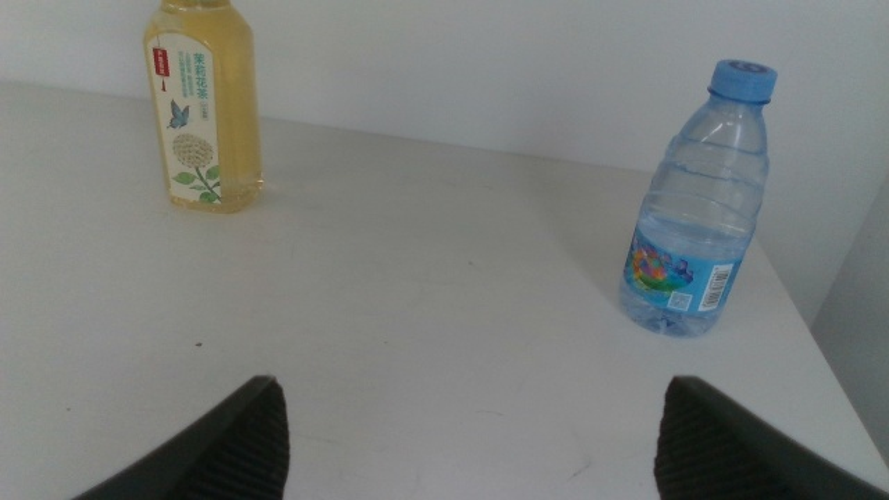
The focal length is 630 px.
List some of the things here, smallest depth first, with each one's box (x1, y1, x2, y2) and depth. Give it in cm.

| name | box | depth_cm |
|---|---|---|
| blue water bottle | [621, 60, 776, 338] | 36.1 |
| yellow juice bottle | [143, 0, 263, 212] | 39.8 |

